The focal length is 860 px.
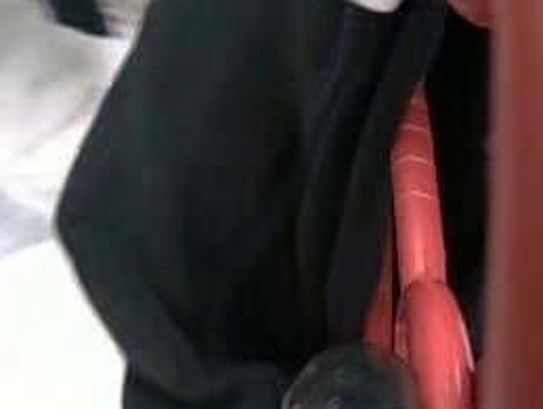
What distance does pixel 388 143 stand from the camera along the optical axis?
128 millimetres

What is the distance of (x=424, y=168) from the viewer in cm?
12.7

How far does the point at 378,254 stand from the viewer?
0.419 feet

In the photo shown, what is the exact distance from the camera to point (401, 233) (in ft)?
0.397

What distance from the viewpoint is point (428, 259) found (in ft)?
0.373

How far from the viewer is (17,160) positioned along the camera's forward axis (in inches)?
43.56

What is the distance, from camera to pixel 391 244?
0.126m

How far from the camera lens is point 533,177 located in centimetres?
5.2

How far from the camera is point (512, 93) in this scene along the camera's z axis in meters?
0.054
